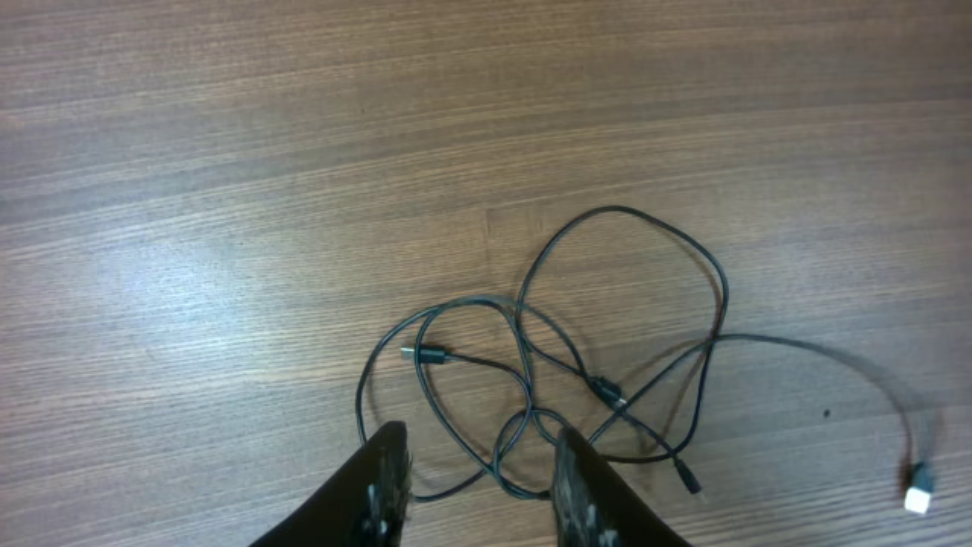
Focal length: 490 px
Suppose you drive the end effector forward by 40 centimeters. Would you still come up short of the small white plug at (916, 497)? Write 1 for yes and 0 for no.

0

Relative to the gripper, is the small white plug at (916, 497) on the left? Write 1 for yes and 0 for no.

0

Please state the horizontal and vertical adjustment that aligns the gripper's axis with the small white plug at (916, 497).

right 31.7 centimeters, down 23.3 centimeters

